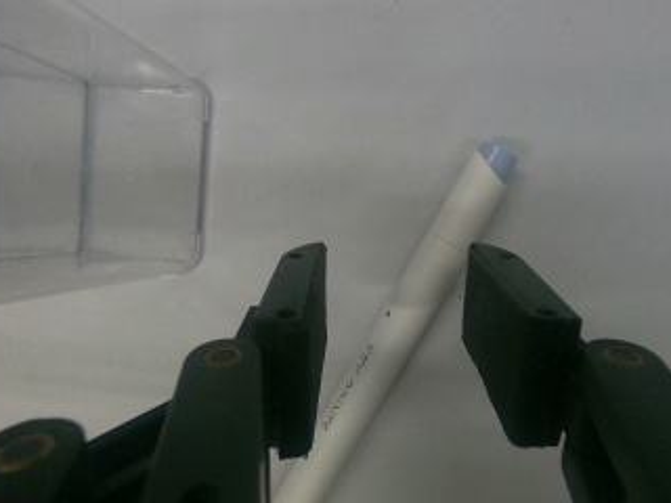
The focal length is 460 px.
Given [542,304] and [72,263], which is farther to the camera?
[72,263]

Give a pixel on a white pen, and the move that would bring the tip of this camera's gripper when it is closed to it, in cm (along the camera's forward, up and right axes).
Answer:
(407, 315), offset (0.8, -1.0, 0.7)

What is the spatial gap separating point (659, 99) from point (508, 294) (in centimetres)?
8.2

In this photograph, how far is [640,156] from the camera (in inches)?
4.57

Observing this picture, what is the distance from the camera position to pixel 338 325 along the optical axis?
136mm

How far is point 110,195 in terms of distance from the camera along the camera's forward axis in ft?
0.50

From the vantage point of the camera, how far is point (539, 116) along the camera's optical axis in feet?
0.40

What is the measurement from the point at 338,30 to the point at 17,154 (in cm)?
11.8

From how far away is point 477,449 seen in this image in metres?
0.13

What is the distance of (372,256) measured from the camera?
13.3cm

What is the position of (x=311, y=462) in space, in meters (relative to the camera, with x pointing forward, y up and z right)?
(0.132, -0.061, -0.007)

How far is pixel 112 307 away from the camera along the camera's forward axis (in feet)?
0.50

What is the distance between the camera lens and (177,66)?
144 millimetres

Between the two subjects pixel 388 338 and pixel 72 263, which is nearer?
pixel 388 338

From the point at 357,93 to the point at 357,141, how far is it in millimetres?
14

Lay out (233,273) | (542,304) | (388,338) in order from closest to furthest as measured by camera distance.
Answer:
(542,304), (388,338), (233,273)

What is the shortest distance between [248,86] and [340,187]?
1.67 inches

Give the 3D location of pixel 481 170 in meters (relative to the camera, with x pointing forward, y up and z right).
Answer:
(0.114, 0.020, 0.037)
